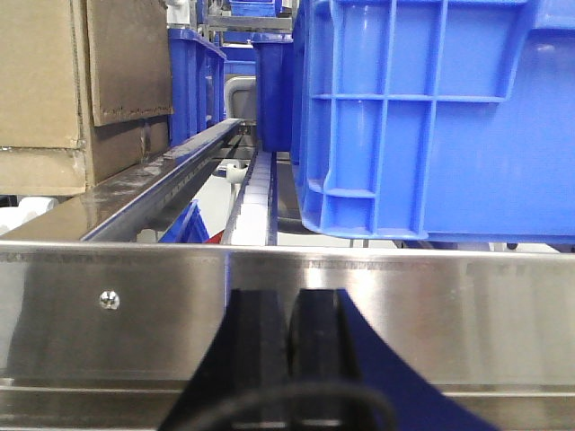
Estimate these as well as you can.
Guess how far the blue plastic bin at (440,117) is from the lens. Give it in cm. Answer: 25.1 cm
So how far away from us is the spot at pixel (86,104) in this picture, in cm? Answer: 35.3 cm
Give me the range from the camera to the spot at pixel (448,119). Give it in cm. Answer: 25.1 cm
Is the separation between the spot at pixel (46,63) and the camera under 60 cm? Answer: yes
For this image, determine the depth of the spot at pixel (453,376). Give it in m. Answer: 0.215 m
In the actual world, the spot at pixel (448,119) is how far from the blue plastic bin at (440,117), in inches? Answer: 0.2 in
